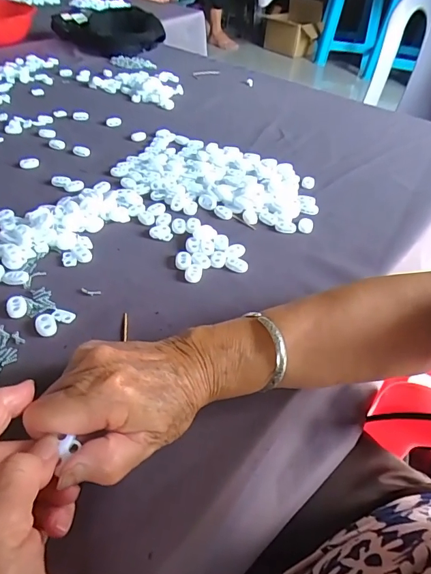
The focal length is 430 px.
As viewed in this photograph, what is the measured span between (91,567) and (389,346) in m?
0.23

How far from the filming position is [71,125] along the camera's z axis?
0.62 metres

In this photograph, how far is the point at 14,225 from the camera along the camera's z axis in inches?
16.64

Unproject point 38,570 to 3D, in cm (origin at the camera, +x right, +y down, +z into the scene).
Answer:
(-7.1, 11.3, 16.5)

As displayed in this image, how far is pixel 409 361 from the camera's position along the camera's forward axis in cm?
31.4

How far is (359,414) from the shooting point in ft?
1.25

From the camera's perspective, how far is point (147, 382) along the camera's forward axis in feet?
0.80

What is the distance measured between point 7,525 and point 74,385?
0.08m

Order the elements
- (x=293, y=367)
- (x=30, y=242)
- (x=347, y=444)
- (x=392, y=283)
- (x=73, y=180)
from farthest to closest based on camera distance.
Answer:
(x=73, y=180), (x=30, y=242), (x=347, y=444), (x=392, y=283), (x=293, y=367)

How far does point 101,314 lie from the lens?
36.0 cm

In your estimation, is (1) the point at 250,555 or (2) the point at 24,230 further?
(2) the point at 24,230

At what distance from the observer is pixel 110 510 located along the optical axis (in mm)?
237

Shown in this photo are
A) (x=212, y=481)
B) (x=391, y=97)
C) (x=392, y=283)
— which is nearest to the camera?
(x=212, y=481)

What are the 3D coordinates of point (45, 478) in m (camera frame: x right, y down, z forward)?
(-0.081, 0.091, 0.198)

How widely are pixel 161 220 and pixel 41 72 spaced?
0.52m

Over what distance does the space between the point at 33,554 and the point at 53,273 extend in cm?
26.5

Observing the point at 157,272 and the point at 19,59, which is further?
the point at 19,59

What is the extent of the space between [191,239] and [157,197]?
0.09 meters

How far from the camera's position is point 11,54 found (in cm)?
83.1

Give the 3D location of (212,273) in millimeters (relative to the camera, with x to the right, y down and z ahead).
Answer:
(-3, -13, 410)

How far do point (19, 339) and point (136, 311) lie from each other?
96 mm

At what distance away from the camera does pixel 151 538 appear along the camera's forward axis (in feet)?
0.78

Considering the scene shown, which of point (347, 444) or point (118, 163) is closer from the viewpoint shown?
point (347, 444)
